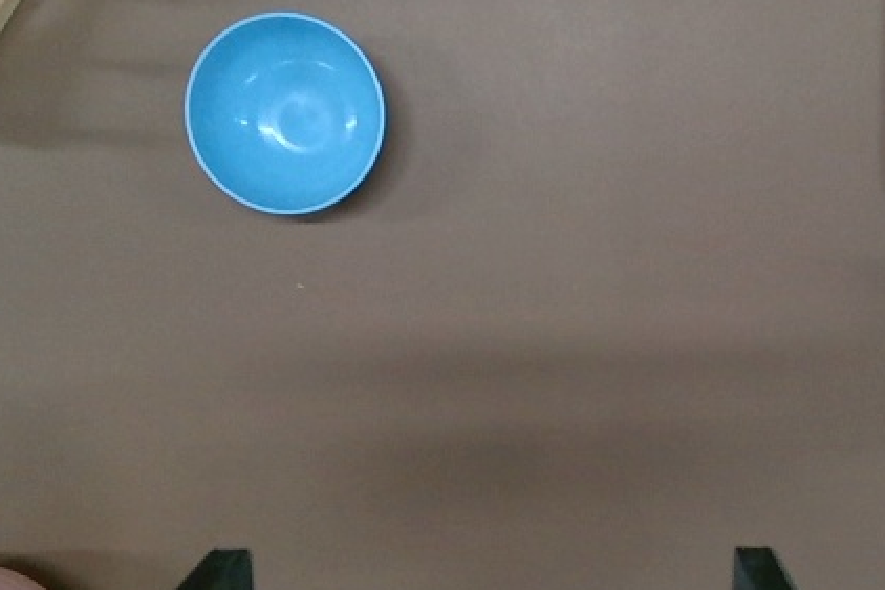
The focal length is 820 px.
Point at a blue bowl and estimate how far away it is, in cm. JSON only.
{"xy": [286, 112], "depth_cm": 58.0}
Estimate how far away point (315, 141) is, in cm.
58.5
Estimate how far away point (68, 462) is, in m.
0.621
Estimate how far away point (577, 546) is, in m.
0.637
